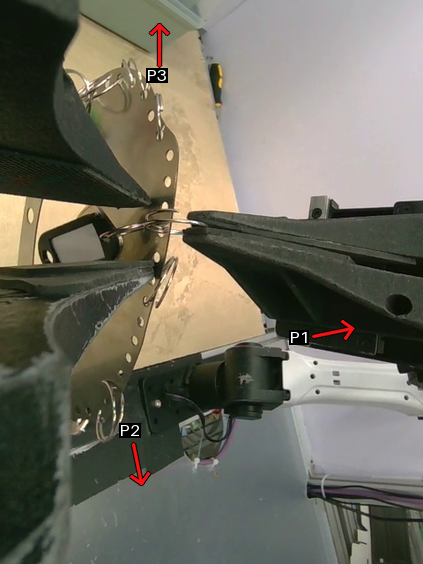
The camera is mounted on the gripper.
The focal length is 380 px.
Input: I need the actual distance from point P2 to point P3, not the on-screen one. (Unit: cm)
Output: 68.0
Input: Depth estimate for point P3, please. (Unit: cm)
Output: 60.2
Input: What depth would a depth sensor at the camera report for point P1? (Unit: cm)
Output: 16.5
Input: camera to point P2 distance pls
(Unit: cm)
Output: 45.6
